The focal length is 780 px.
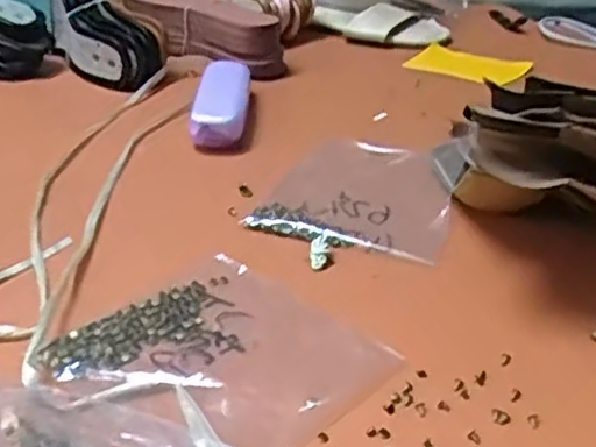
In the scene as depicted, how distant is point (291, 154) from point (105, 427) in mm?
325

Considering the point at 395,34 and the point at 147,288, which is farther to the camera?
the point at 395,34

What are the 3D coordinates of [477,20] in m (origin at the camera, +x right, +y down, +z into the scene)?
(0.216, -0.244, 0.925)

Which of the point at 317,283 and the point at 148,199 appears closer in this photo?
the point at 317,283

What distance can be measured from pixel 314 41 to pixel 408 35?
4.15 inches

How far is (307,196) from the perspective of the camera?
1.956ft

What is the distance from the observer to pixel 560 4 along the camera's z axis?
1.025m

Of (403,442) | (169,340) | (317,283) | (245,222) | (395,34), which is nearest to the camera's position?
(403,442)

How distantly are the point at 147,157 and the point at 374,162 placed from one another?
18.6 cm

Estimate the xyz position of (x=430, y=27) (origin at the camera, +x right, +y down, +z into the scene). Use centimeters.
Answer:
(15.1, -22.5, 88.3)

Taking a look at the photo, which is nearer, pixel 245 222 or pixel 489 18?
pixel 245 222

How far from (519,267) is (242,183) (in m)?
0.222

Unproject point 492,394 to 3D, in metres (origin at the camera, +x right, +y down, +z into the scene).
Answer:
(0.105, 0.092, 0.413)

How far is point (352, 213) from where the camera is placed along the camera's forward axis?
57.3cm

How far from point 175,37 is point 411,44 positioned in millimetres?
258

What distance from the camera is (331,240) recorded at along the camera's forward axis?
0.532m

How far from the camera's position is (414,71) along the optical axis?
0.810 metres

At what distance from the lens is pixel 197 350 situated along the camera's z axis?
441 millimetres

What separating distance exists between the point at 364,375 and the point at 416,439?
0.164 feet

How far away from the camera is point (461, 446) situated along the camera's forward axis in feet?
1.253

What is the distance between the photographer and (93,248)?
1.732 ft

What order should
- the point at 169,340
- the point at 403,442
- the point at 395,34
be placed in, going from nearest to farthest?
the point at 403,442
the point at 169,340
the point at 395,34

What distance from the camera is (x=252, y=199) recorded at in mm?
587
